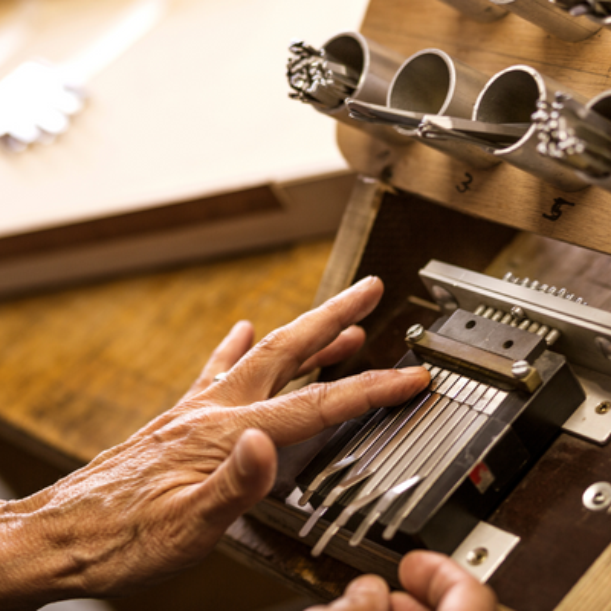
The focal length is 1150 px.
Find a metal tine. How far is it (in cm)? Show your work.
Pixel: (396, 455)
Edges: (313, 553), (462, 376)
Size in the image = sqrt((462 - 313)^2 + (553 - 376)^2) = 231 px
Actual size: about 10.2 cm
Distance = focal length * actual size / size in the image = 1150 * 10.2 / 231 = 50.8 cm
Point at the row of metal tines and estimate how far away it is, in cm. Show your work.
Pixel: (402, 455)
Edges: (300, 535), (483, 382)
Size in the image = sqrt((483 - 300)^2 + (535 - 382)^2) = 239 px
Actual size: about 10.5 cm
Distance = focal length * actual size / size in the image = 1150 * 10.5 / 239 = 50.5 cm
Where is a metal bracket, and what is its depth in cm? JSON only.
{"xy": [579, 341], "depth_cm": 51.4}
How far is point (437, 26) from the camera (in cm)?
58.6
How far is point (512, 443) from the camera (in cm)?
49.7
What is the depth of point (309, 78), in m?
0.549
